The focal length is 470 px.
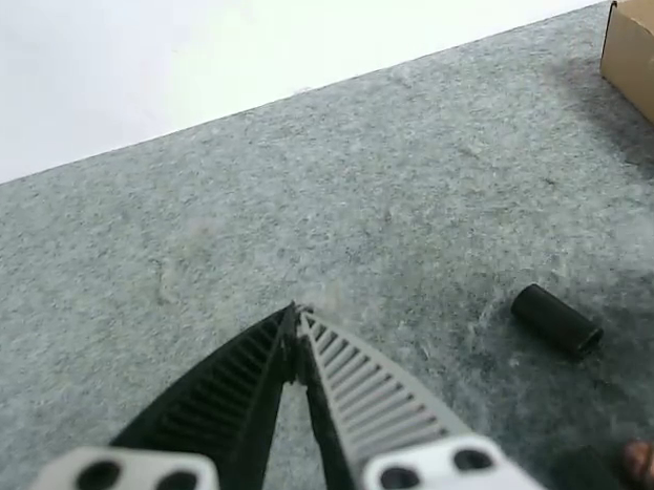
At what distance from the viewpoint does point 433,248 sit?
0.861 ft

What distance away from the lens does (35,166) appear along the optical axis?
44.8 cm

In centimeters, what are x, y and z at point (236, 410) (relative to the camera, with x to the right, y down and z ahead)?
(-1.7, 3.2, 9.1)

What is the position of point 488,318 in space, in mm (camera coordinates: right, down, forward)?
(76, 34, 222)

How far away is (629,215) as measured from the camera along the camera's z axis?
0.810 feet

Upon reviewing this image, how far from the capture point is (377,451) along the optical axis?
0.080 meters

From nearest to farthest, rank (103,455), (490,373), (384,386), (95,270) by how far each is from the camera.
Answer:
(103,455) → (384,386) → (490,373) → (95,270)

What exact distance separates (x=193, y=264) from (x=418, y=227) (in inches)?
5.60

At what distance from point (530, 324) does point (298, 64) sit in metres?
0.314

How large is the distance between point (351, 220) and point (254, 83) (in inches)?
8.03

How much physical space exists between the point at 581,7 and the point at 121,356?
47.8 centimetres

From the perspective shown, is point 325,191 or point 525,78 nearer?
point 325,191

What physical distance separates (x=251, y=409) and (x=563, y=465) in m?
0.126

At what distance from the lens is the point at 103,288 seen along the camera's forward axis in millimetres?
306

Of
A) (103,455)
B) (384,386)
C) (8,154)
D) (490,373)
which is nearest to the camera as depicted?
(103,455)

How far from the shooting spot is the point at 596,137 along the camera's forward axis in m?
0.298

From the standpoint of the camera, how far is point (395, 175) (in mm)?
318

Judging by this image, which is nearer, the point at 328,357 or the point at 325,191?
the point at 328,357

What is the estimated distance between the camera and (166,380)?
0.241 metres

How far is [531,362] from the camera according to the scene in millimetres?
203

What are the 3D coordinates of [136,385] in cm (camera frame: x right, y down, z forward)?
(-9.7, 7.2, 24.3)

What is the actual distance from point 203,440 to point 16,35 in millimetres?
412

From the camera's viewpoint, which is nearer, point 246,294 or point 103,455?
point 103,455
